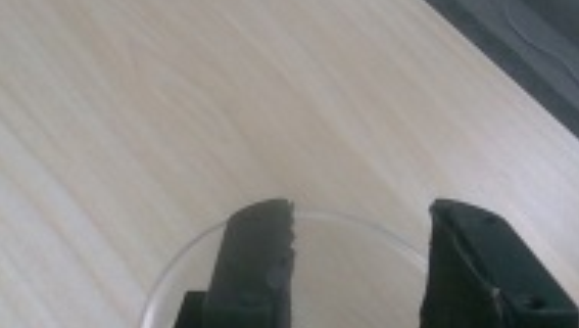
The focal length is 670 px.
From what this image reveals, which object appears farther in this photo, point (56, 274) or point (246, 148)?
point (246, 148)

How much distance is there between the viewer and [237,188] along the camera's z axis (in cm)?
25.8

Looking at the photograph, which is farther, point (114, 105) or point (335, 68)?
point (335, 68)

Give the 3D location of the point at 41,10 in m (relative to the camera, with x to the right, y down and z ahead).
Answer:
(-0.103, -0.063, 0.282)

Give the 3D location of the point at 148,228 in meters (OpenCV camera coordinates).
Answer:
(-0.050, 0.023, 0.235)

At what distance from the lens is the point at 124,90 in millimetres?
269

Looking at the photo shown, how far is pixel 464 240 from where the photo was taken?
9.1 cm

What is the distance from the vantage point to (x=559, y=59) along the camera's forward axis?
1541mm

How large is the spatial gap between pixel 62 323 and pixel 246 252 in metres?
0.14

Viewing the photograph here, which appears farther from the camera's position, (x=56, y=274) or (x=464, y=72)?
(x=464, y=72)

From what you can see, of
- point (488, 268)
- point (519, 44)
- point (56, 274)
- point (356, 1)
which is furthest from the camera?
point (519, 44)

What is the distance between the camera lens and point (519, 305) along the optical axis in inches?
2.93

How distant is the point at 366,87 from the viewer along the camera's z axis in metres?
0.32

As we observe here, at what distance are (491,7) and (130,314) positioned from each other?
152.4 centimetres

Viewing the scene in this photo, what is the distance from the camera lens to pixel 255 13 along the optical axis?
12.73 inches

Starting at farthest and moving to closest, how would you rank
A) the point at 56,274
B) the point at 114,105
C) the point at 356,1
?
the point at 356,1, the point at 114,105, the point at 56,274

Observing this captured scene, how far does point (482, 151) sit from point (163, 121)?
0.493 ft

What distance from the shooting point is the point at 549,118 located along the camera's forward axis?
1.136 ft

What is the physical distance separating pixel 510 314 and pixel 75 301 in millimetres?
167

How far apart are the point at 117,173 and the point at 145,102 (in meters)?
0.04

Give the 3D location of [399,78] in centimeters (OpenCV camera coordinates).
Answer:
(5.4, -4.1, 32.8)

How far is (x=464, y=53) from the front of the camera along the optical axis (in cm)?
35.6

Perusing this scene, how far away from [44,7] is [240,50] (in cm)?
8.4
